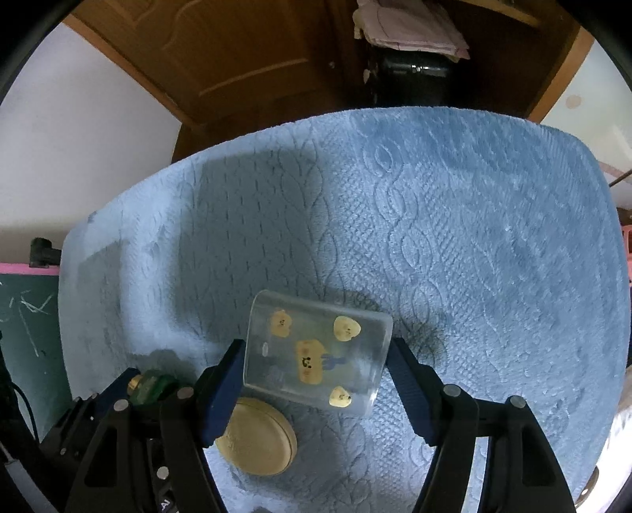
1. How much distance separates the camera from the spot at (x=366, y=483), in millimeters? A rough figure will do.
Approx. 106 mm.
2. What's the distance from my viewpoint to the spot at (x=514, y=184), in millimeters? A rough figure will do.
Approx. 104 mm.
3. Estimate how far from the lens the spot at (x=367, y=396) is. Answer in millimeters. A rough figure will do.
Approx. 89 mm.
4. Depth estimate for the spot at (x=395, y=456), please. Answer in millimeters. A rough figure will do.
Approx. 106 mm.
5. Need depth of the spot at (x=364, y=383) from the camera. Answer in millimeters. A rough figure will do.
Approx. 89 mm.
